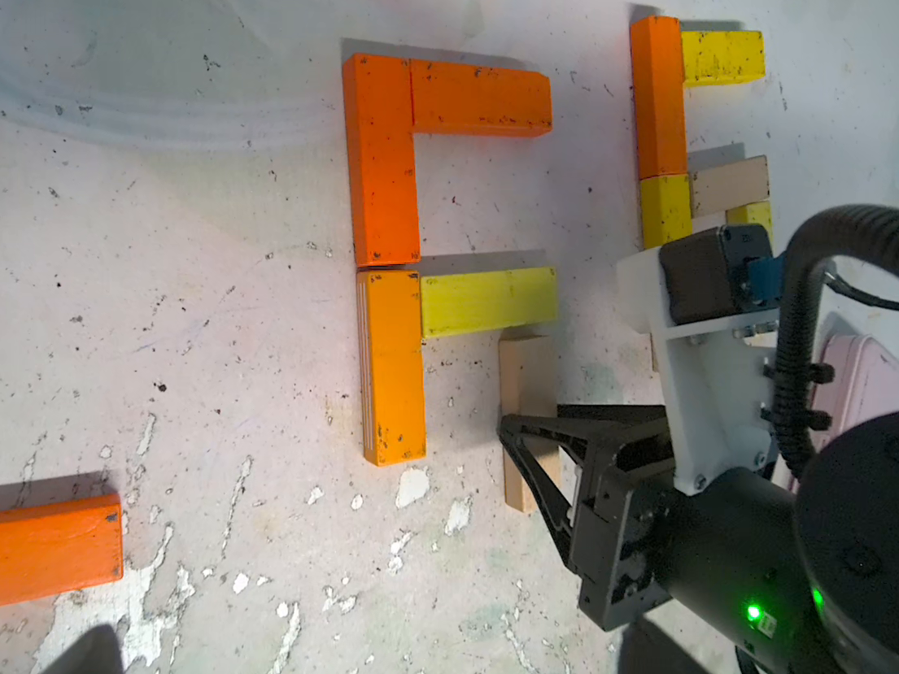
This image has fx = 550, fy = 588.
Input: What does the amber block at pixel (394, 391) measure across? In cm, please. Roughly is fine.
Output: 3 cm.
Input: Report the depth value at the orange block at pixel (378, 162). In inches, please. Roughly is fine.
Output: 10 in.
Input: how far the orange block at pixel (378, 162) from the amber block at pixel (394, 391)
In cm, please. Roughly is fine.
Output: 10 cm.
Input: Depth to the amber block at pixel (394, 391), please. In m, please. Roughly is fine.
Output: 0.26 m.
